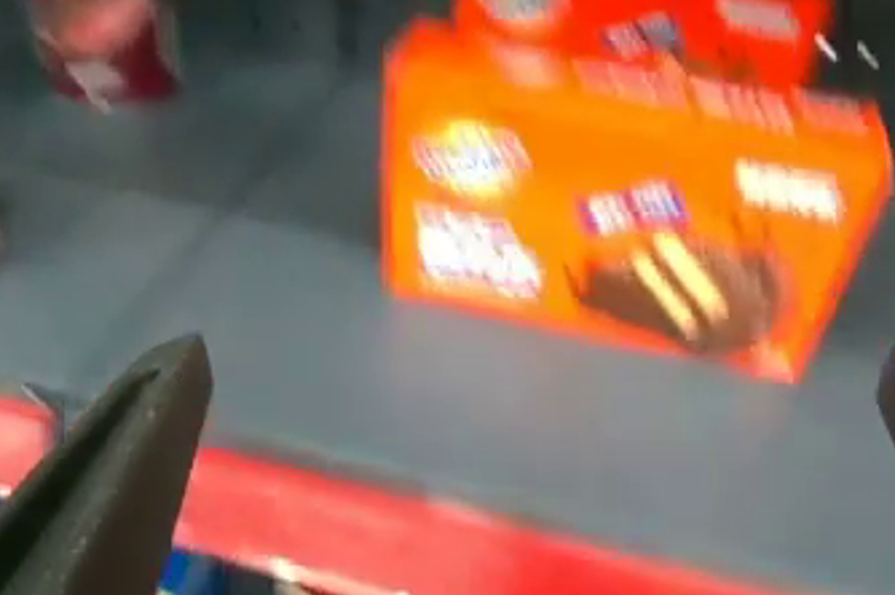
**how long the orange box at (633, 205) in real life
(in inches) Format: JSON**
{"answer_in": 7.2}

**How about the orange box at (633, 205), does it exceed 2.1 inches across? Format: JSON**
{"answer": true}

